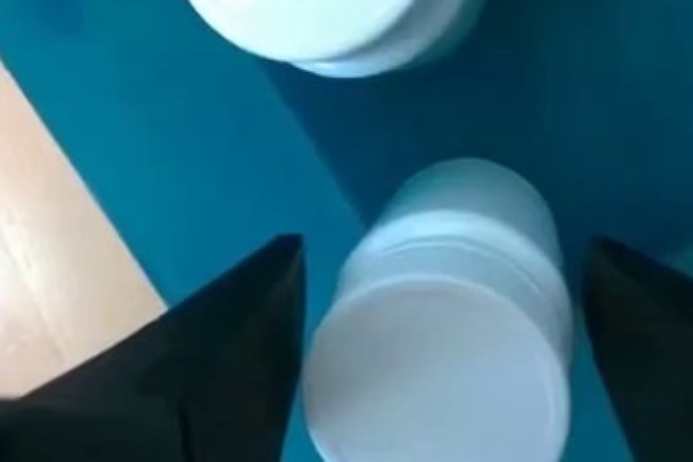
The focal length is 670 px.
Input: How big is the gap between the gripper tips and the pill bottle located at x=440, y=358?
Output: About 1.2 inches
